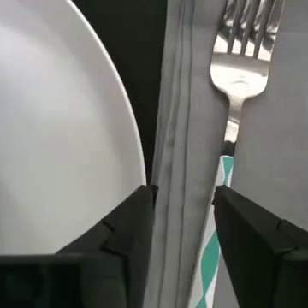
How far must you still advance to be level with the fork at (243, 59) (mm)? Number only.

49

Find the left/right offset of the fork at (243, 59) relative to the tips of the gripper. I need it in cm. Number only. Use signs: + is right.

2.9

